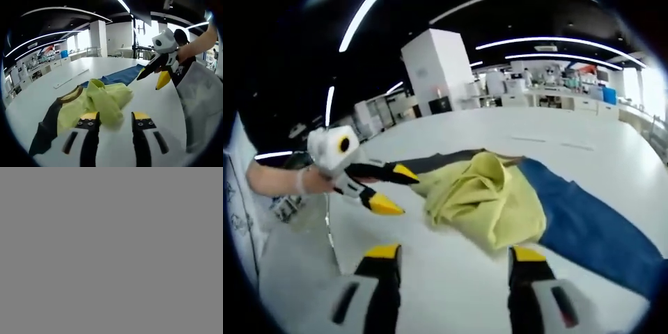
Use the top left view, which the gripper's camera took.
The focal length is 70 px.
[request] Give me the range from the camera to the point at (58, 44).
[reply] ~4.956 m
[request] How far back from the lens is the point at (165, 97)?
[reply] ~0.223 m
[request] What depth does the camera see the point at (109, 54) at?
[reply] ~5.296 m
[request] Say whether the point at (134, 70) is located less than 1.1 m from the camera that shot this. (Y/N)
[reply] Y
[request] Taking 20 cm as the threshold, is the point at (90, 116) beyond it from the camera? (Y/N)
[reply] N
